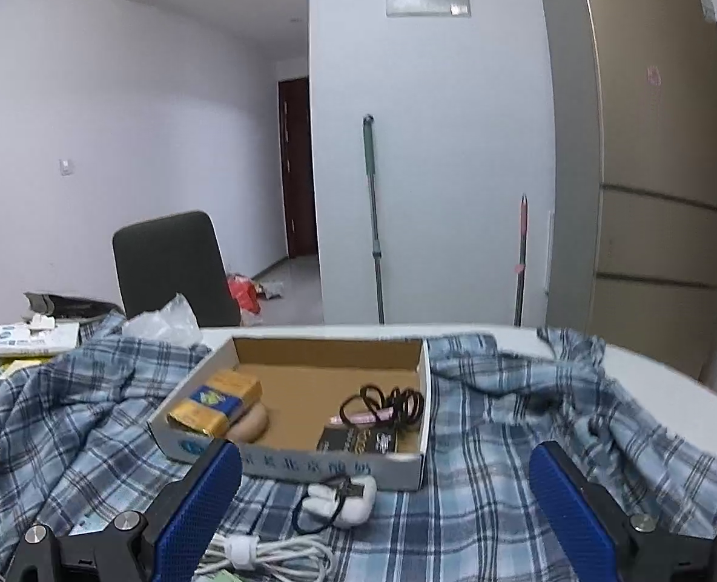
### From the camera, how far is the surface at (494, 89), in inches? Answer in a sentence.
From where the picture was taken, the surface at (494, 89) is about 47.9 in away.

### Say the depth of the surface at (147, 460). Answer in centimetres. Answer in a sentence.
Looking through the camera, the surface at (147, 460) is about 29.0 cm away.

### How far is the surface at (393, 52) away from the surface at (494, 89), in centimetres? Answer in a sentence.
As the crow flies, the surface at (393, 52) to the surface at (494, 89) is 41.4 cm.

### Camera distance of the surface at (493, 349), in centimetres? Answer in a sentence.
Relative to the camera, the surface at (493, 349) sits at a depth of 46.8 cm.

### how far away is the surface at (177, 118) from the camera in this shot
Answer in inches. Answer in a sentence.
From the viewpoint of this photo, the surface at (177, 118) is 91.2 in away.

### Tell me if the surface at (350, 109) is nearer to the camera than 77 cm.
Nope.

